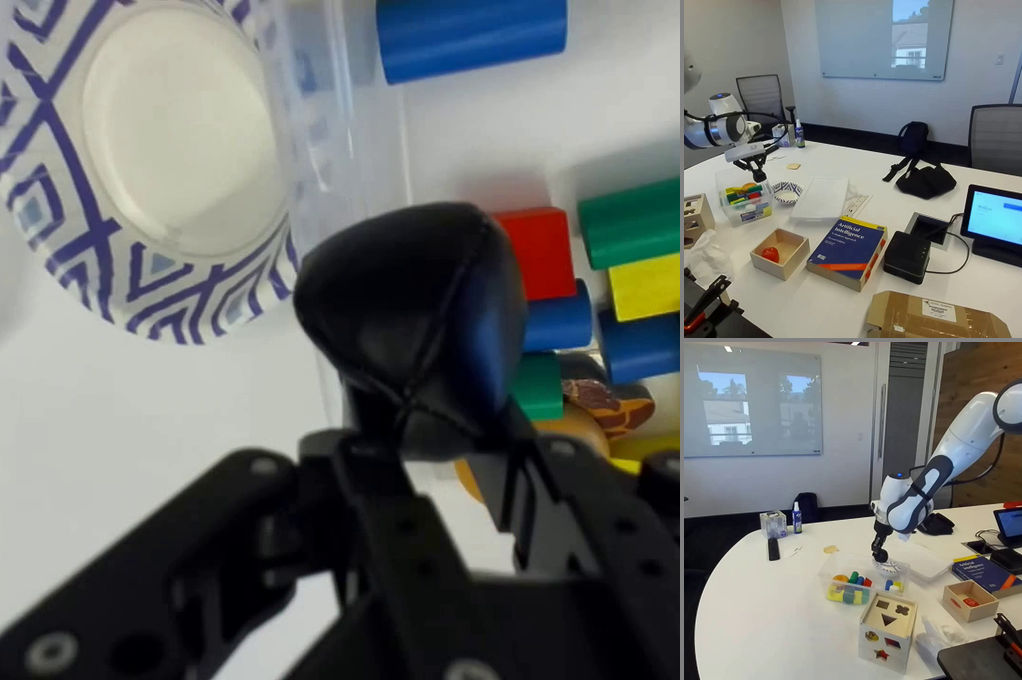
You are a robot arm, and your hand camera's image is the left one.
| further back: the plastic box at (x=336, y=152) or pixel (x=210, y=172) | pixel (x=210, y=172) |
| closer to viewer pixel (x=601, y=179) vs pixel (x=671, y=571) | pixel (x=671, y=571) |
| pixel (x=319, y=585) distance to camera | 449 mm |
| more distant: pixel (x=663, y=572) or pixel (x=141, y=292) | pixel (x=141, y=292) |
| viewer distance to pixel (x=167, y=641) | 83 mm |
